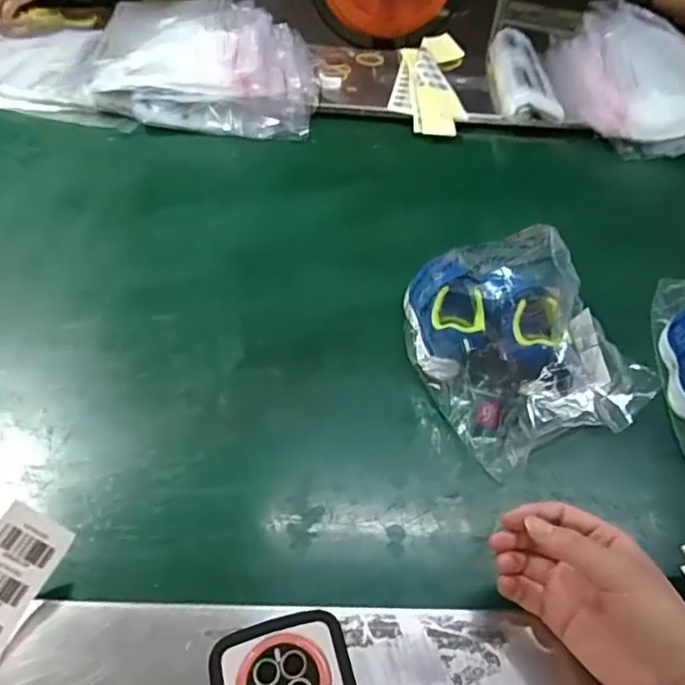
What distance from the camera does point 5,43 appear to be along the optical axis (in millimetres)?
988

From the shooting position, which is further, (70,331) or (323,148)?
(323,148)

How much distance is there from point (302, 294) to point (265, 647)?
37.6 centimetres

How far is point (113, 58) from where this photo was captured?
2.962 feet

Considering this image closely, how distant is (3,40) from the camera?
3.265 feet

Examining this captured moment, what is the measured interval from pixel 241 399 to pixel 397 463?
0.500ft

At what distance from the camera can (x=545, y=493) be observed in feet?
1.648

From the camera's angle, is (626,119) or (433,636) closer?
(433,636)

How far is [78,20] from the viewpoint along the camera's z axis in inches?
46.21

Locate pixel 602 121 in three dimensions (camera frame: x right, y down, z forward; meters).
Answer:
(0.441, -0.375, 1.008)

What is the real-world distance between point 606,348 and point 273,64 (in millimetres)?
713

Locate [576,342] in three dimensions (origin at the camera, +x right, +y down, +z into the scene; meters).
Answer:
(0.225, 0.000, 0.573)

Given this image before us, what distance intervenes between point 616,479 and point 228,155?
65.5 centimetres

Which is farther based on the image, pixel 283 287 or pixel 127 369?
pixel 283 287

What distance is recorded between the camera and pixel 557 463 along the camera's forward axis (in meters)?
0.511

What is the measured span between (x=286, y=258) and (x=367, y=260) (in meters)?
0.097

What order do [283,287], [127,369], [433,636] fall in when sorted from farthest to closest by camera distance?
1. [283,287]
2. [127,369]
3. [433,636]

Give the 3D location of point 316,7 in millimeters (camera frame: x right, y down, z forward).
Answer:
(-53, -686, 1215)

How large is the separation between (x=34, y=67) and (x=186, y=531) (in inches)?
33.95

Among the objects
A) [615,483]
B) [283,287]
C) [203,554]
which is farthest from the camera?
[283,287]

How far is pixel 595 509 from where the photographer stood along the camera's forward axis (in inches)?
19.40

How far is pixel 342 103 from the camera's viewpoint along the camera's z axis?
0.981m

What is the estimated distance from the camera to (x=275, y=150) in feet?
2.912
